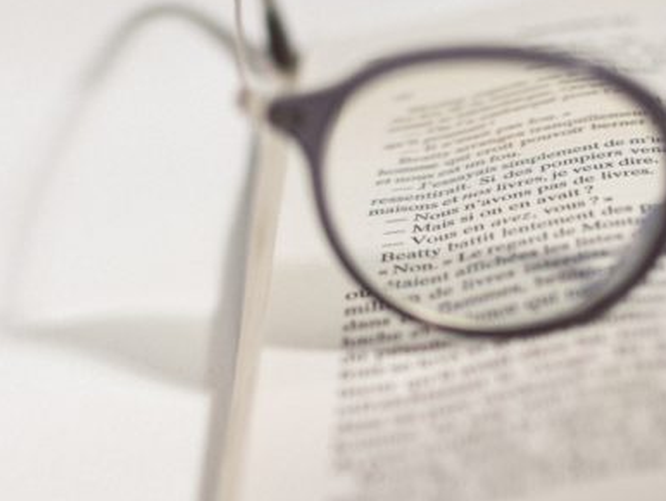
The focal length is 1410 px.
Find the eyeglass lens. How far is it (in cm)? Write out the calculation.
Position in the image: (496, 190)
Endpoints: (320, 187), (665, 197)
Apparent size = √((665 - 320)² + (197 - 187)²) = 345 px
Real size ≈ 4.7 cm
Depth = focal length · real size / apparent size = 1410 · 4.7 / 345 = 19.2 cm
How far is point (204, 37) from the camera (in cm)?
22.6
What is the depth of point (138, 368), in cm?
19.0
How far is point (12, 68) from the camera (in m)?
0.217
